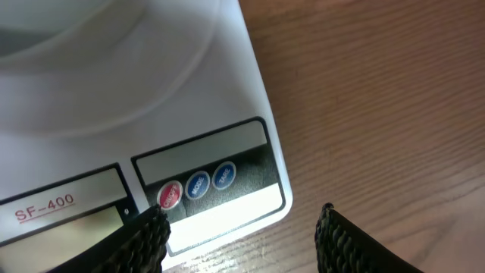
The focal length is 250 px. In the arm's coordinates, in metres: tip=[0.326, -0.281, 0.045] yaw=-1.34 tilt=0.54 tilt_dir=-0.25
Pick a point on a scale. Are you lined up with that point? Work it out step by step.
Scale: pixel (227, 68)
Where the gripper would land: (225, 202)
Gap right in the image ~ -0.001 m
Gap up in the image ~ 0.068 m
Image right, in the arm's axes = (cos(yaw), sin(yaw)) = (cos(-1.34), sin(-1.34)) = (0.229, -0.973)
Image up, in the arm's axes = (-sin(yaw), cos(yaw)) = (0.973, 0.229)
Move = gap right * image right + gap up * image up = -0.001 * (0.229, -0.973) + 0.068 * (0.973, 0.229) = (0.066, 0.017) m
New position = tip + move = (0.326, -0.281) + (0.066, 0.017) = (0.392, -0.264) m
Distance to move = sqrt(0.066**2 + 0.017**2) = 0.068 m
Lined up (within 0.02 m)? 0.068 >= 0.02, so no
